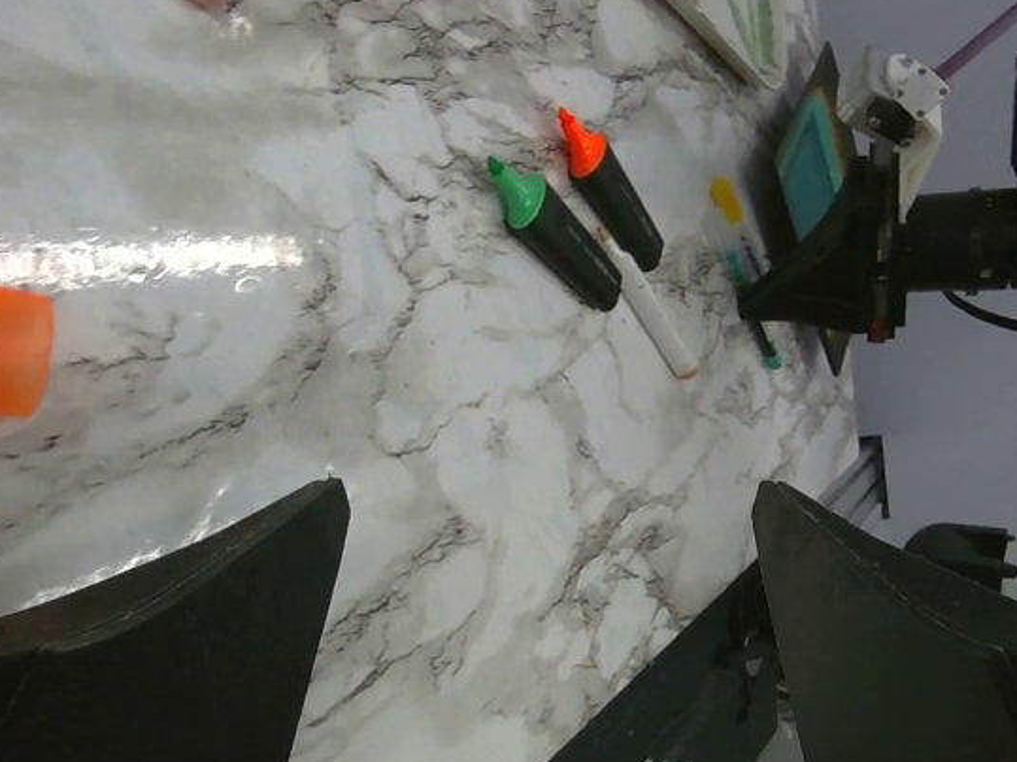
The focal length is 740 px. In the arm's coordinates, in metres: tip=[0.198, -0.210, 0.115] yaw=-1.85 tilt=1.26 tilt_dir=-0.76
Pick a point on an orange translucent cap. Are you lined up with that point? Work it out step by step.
Orange translucent cap: at (12, 319)
Where the gripper would land if lowered straight down: (258, 499)
Error right in the image: about -0.067 m
Error up in the image: about 0.037 m
Image right, in the arm's axes = (cos(yaw), sin(yaw)) = (cos(-1.85), sin(-1.85)) = (-0.276, -0.961)
Image up, in the arm's axes = (-sin(yaw), cos(yaw)) = (0.961, -0.276)
Move = error right * image right + error up * image up = -0.067 * (-0.276, -0.961) + 0.037 * (0.961, -0.276) = (0.054, 0.054) m
New position = tip + move = (0.198, -0.210) + (0.054, 0.054) = (0.252, -0.156) m
Distance to move = sqrt(0.054^2 + 0.054^2) = 0.076 m
Lined up (within 0.02 m)? 0.076 >= 0.02, so no
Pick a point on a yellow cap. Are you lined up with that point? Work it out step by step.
Yellow cap: at (723, 193)
Where the gripper would land if lowered straight down: (258, 499)
Error right in the image: about 0.318 m
Error up in the image: about 0.203 m
Image right, in the arm's axes = (cos(yaw), sin(yaw)) = (cos(-1.85), sin(-1.85)) = (-0.276, -0.961)
Image up, in the arm's axes = (-sin(yaw), cos(yaw)) = (0.961, -0.276)
Move = error right * image right + error up * image up = 0.318 * (-0.276, -0.961) + 0.203 * (0.961, -0.276) = (0.107, -0.362) m
New position = tip + move = (0.198, -0.210) + (0.107, -0.362) = (0.305, -0.572) m
Distance to move = sqrt(0.107^2 + (-0.362)^2) = 0.377 m
Lined up (within 0.02 m)? 0.377 >= 0.02, so no
